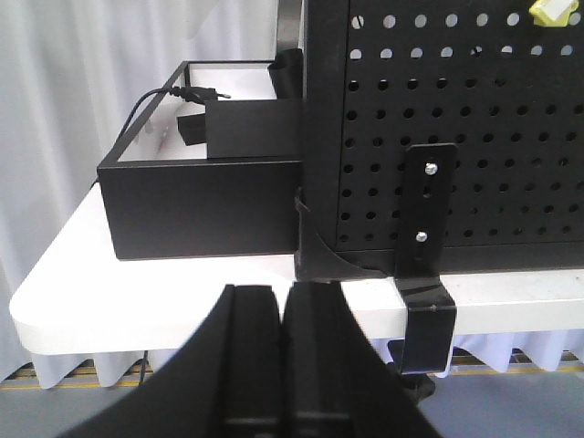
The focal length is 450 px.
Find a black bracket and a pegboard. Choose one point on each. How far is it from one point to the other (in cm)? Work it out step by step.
Black bracket: pixel (431, 163), depth: about 25.8 cm
Pegboard: pixel (465, 73), depth: about 23.9 cm
Offset across the image: about 4.8 cm
Depth offset = 25.8 - 23.9 = 1.9 cm
Total distance = sqrt(offset across the image^2 + depth offset^2) = sqrt(4.8^2 + 1.9^2) = 5.2 cm
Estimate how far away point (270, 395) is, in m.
0.073
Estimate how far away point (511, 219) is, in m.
0.281
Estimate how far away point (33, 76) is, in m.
0.897
